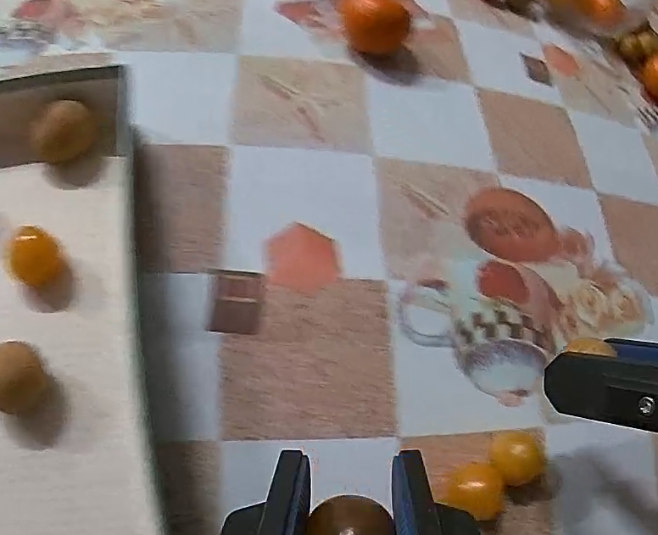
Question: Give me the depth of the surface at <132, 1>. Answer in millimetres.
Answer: 260 mm

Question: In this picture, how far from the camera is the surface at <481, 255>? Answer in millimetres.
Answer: 229 mm

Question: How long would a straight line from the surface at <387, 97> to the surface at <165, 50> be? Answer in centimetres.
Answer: 11.7 cm

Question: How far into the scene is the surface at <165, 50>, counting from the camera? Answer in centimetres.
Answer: 24.6 cm

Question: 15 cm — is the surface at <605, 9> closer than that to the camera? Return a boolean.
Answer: false

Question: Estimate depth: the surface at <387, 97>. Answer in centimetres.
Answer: 26.0 cm

